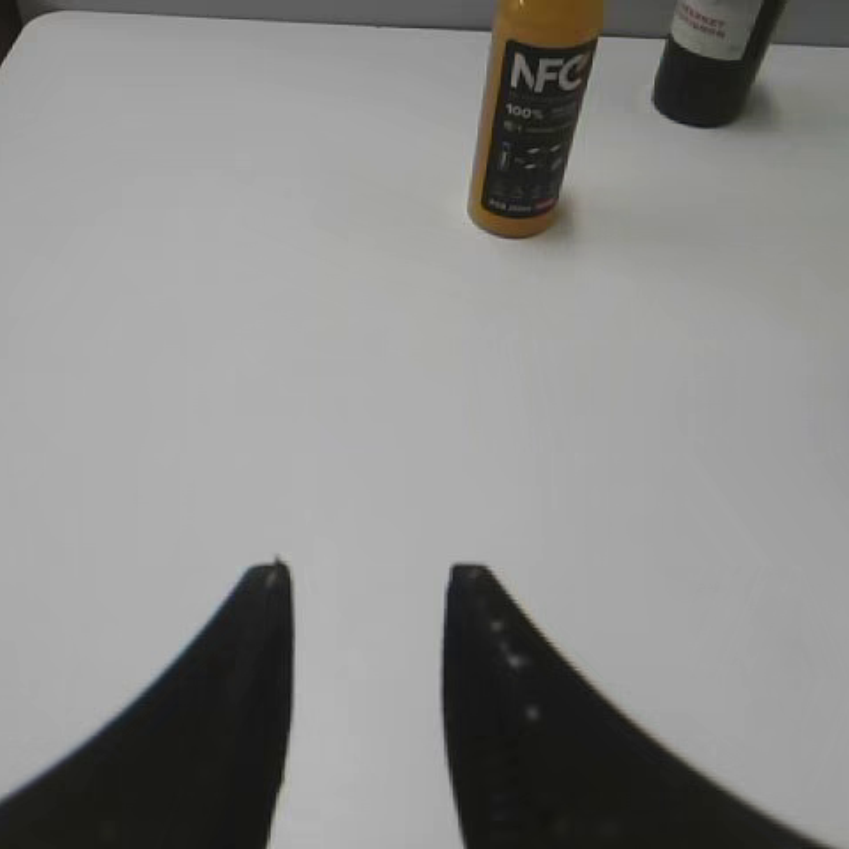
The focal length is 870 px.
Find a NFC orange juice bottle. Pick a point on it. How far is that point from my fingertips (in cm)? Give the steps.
Where the fingertips would meet: at (369, 634), depth ≈ 12.0 cm
NFC orange juice bottle: at (543, 45), depth ≈ 42.1 cm
Ahead = object depth - fingertip depth = 42.1 - 12.0 = 30.1 cm
Right of the fingertips ≈ 9.0 cm
Down from the fingertips ≈ -20.4 cm
Distance = sqrt(ahead^2 + right^2 + down^2) = sqrt(30.1^2 + 9.0^2 + (-20.4)^2) = 37.5 cm
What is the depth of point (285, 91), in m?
0.628
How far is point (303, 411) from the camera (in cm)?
43.7
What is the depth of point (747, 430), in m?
0.423
